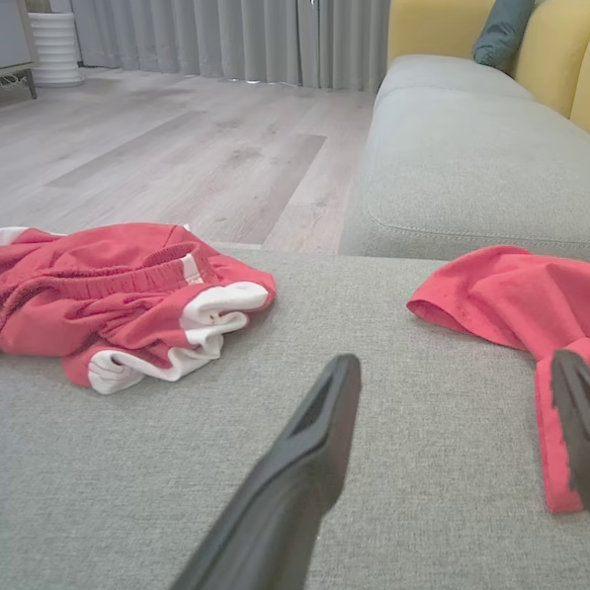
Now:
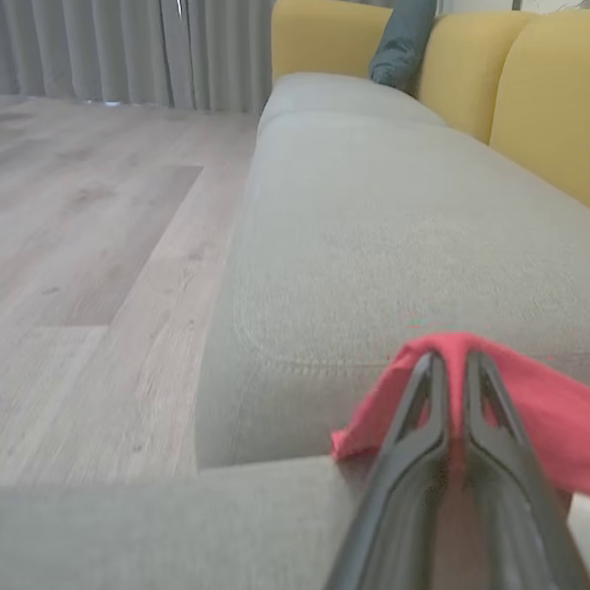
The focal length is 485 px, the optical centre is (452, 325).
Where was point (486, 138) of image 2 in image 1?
[567, 112]
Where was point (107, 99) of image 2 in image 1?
[248, 78]
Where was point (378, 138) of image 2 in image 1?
[469, 108]
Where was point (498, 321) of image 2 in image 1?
[525, 217]
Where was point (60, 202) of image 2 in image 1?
[221, 158]
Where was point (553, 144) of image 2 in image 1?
out of view
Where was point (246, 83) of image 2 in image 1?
[364, 65]
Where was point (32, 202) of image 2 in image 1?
[200, 158]
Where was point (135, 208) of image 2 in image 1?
[276, 166]
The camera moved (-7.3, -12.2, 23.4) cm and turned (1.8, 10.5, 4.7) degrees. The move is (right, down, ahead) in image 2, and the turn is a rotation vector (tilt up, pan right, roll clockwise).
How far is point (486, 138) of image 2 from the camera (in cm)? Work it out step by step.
In image 1: (567, 112)
Lens distortion: small
With the camera's turn undone = (567, 112) rotated by (-1.8, -10.5, -4.7) degrees = (459, 130)
Disparity in x = 459 - 486 = -27 px
Pixels from centre = 459 - 452 = 7 px
Depth = (focal length * move right - pixels from centre * move ahead) / disparity = (485 * (-7.3) - 7 * 23.4) / (-27) = (-3540.5 - 163.8) / (-27) = -3704.3 / (-27) = 137.2 cm
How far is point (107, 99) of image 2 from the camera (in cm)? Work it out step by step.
In image 1: (248, 78)
Lens distortion: too large to triangulate
Depth: about 278.0 cm
